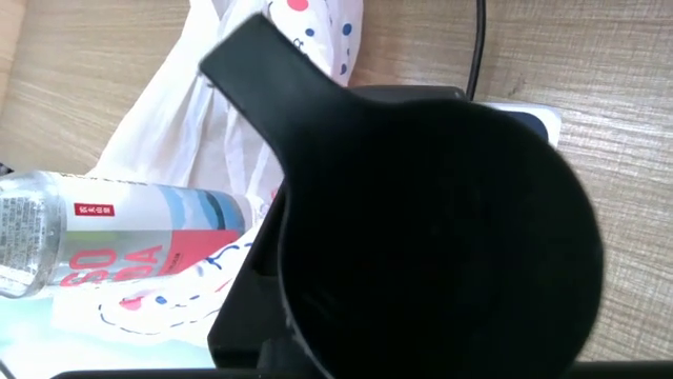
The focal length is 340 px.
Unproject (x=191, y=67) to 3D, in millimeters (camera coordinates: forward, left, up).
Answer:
(306, 128, 107)

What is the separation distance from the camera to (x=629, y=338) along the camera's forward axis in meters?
0.161

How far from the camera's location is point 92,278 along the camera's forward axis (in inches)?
6.24

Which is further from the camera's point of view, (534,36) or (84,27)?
(84,27)

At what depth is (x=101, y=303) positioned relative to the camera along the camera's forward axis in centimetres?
17.8

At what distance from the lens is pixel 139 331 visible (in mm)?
189

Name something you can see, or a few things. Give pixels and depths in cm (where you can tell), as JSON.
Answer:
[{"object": "bag", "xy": [179, 137], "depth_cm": 30.8}, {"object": "scanner", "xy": [531, 119]}]

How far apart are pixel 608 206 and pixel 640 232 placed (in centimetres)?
1.7

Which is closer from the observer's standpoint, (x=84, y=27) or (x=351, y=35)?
(x=351, y=35)

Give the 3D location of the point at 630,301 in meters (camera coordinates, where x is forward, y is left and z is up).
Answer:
(0.164, -0.141, -0.055)

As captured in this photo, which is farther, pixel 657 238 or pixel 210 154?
pixel 210 154

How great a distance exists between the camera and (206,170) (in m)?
0.300

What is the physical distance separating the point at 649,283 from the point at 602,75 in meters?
0.106

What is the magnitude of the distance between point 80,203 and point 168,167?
0.169m

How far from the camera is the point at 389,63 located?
0.774ft

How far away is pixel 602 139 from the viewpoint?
0.583ft

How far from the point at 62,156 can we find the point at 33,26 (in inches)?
9.95

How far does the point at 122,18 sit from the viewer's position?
0.404 metres
